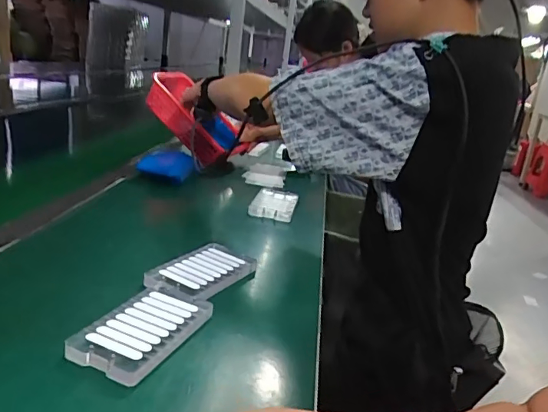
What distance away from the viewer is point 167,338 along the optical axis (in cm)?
39.1

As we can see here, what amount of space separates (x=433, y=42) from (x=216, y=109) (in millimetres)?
389

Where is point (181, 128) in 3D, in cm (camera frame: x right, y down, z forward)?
(-18.4, -15.3, 94.9)

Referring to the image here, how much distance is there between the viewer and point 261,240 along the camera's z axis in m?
0.663

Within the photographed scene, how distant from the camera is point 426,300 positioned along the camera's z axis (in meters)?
0.699

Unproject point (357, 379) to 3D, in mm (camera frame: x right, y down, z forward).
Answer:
(122, 254, 700)

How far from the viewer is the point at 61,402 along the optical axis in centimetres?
32.3

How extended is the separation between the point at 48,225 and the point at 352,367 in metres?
0.460

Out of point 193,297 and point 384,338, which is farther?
point 384,338

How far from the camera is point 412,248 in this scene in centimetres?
69.2

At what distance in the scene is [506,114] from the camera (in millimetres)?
683

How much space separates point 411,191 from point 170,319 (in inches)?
15.60

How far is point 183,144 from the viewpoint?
0.987 meters

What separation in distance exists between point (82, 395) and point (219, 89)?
56.3cm

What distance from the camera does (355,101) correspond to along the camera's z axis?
2.048ft

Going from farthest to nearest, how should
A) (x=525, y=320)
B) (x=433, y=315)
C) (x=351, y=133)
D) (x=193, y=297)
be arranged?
(x=525, y=320) > (x=433, y=315) > (x=351, y=133) > (x=193, y=297)

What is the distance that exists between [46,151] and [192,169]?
79.1 cm

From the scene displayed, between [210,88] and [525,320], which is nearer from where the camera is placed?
[210,88]

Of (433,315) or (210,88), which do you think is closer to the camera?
(433,315)

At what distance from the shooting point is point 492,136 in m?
0.679

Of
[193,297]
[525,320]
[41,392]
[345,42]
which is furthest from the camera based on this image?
[525,320]

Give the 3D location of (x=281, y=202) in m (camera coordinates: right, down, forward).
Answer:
(0.012, -0.006, 0.777)

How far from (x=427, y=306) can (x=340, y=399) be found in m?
0.186
